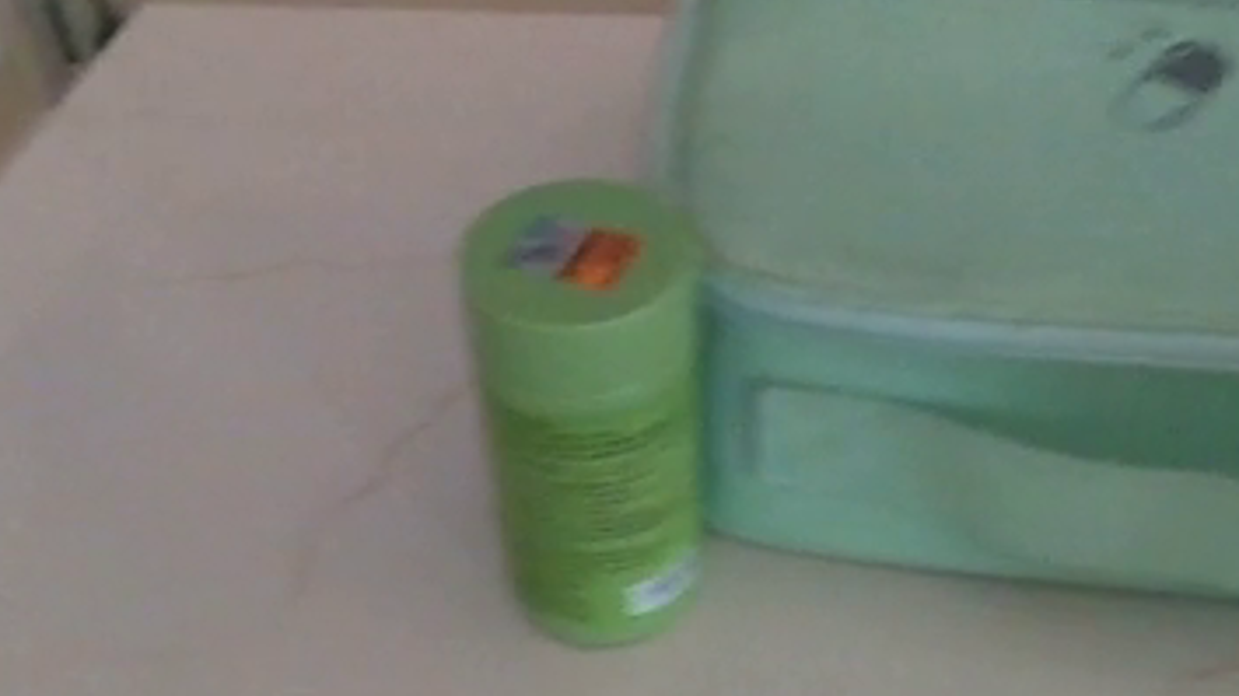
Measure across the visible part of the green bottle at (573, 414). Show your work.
Physical size ≈ 4.5 cm
Edge pixels: (486, 415), (696, 413)
Size in pixels = √((696 - 486)² + (415 - 413)²) = 210 px
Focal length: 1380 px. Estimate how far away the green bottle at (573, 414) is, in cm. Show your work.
Distance from the camera = focal length × physical size / size in pixels = 1380 × 4.5 / 210 = 29.6 cm
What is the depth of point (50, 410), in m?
0.422
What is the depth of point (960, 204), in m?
0.312
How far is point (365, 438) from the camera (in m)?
0.400
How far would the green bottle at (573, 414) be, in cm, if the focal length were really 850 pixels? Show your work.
Distance from the camera = focal length × physical size / size in pixels = 850 × 4.5 / 210 = 18.2 cm
